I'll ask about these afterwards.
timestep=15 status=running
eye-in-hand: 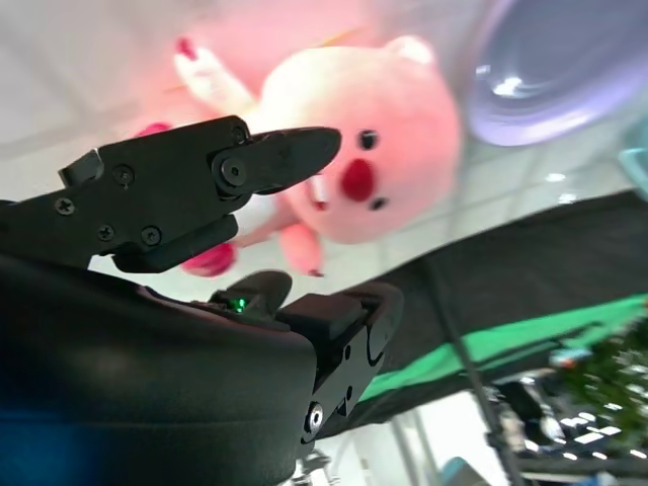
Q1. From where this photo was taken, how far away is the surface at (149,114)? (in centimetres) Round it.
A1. 23 cm.

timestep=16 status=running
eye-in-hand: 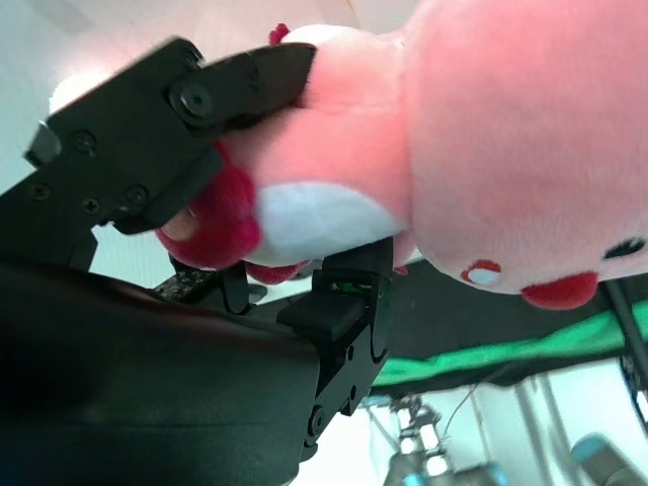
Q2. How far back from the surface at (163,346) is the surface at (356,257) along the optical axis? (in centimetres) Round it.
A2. 6 cm.

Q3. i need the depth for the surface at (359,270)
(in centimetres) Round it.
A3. 12 cm.

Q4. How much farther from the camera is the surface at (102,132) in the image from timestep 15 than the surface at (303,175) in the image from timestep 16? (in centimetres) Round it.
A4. 14 cm.

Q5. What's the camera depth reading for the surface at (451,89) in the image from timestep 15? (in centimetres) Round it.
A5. 29 cm.

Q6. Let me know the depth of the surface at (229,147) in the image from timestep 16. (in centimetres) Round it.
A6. 9 cm.

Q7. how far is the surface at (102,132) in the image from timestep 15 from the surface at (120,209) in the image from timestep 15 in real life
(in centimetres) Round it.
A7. 20 cm.

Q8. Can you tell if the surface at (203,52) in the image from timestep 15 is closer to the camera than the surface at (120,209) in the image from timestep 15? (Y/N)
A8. N.

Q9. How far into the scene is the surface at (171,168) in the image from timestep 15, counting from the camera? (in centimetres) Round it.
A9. 8 cm.

